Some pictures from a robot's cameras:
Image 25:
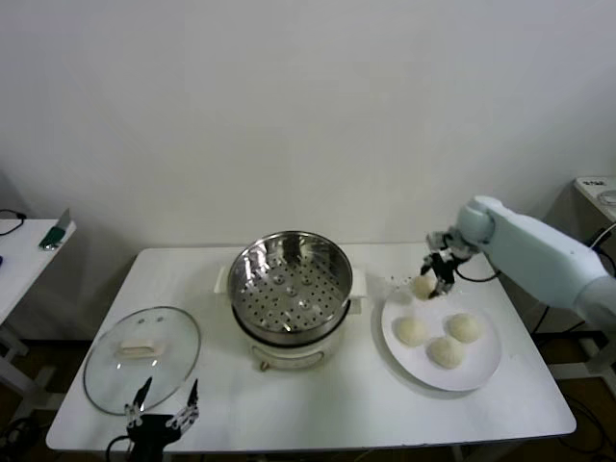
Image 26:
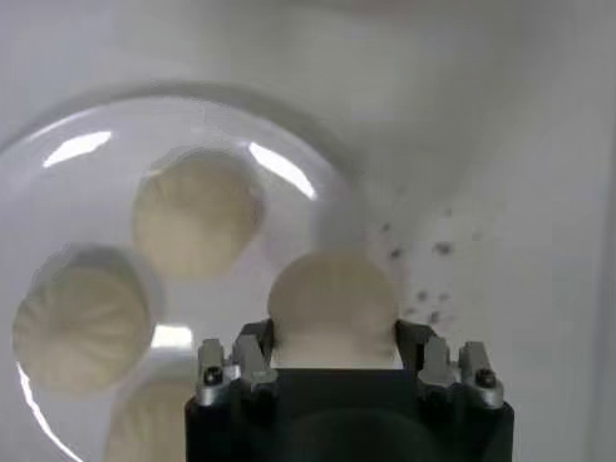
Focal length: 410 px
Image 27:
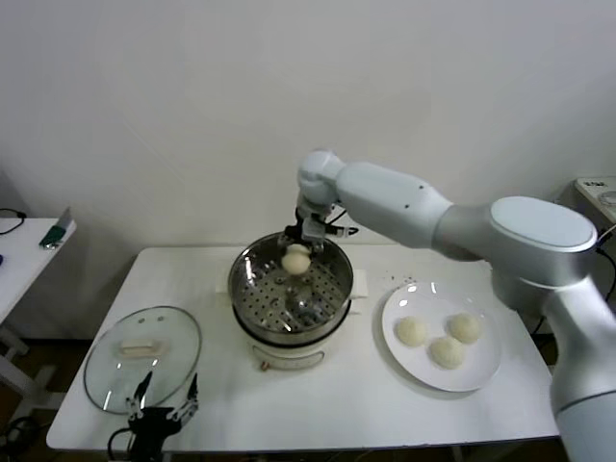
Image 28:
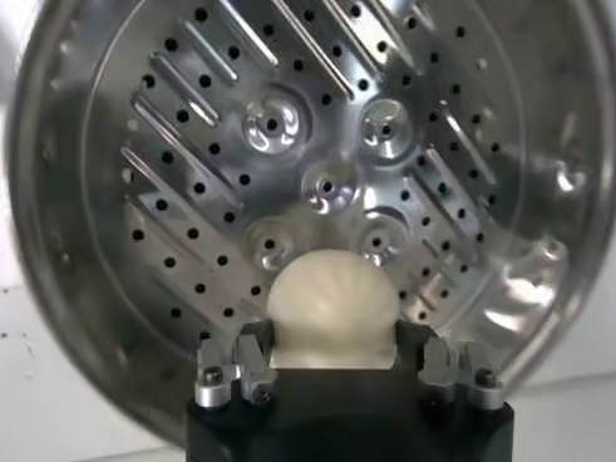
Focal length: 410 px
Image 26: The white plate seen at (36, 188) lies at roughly 31 cm from the camera.
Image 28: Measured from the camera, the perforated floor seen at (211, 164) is 24 cm away.
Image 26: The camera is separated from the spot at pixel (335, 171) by 38 cm.
